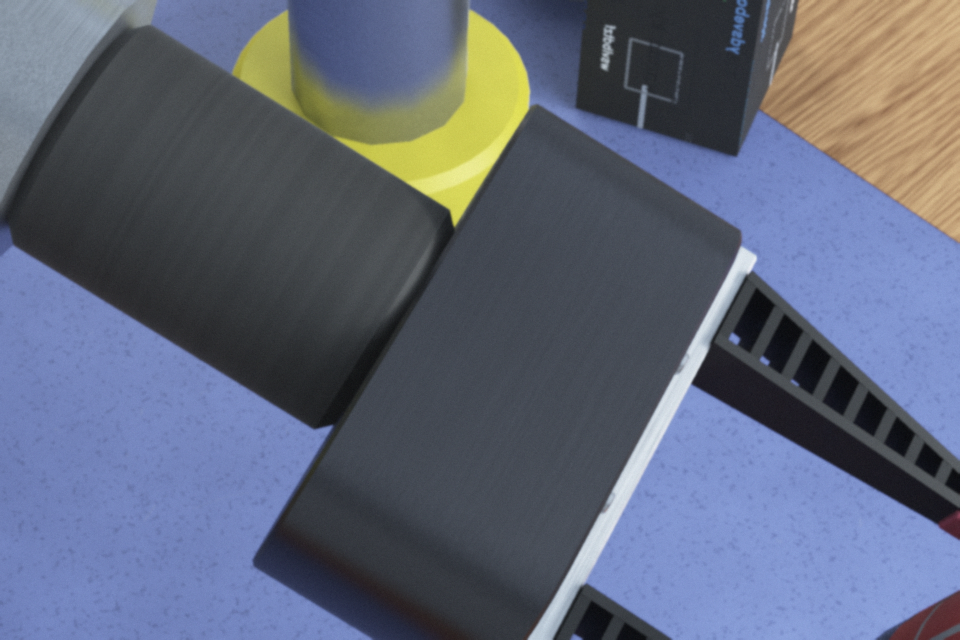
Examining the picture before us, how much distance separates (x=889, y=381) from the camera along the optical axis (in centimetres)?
81.0

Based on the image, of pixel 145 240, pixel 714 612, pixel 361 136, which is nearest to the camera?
pixel 145 240

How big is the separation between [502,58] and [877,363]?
179 millimetres

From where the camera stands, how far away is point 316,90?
819mm

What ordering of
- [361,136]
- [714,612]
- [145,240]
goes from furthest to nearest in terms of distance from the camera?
[361,136], [714,612], [145,240]

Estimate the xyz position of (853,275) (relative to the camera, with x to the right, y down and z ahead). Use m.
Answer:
(0.136, -0.016, 0.841)

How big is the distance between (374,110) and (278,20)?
0.251 feet

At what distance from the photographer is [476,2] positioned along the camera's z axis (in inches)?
36.55

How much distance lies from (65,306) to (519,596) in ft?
1.398

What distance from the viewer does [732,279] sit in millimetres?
480

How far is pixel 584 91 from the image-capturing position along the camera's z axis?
88.1 cm

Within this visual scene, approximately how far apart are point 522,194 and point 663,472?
0.340 metres

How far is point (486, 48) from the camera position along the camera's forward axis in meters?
0.861

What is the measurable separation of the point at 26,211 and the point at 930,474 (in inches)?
7.63

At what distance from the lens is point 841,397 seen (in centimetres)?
48.9

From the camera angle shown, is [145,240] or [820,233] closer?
[145,240]

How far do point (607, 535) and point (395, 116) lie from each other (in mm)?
387

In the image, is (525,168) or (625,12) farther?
(625,12)

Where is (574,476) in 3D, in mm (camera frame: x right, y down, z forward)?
(18, 30, 437)

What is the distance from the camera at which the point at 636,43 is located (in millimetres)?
852

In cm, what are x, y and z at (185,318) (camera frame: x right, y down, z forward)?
(-5.7, 0.0, 44.8)

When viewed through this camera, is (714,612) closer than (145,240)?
No

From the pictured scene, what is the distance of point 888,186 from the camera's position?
869mm
